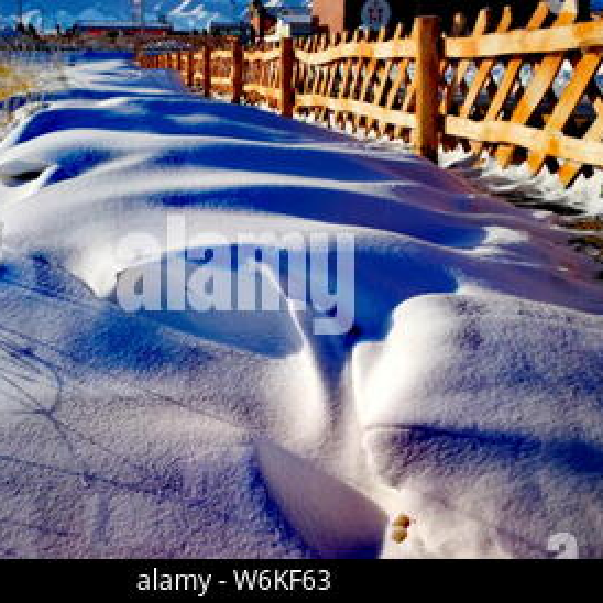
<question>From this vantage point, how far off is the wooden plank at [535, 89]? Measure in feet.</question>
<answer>15.5</answer>
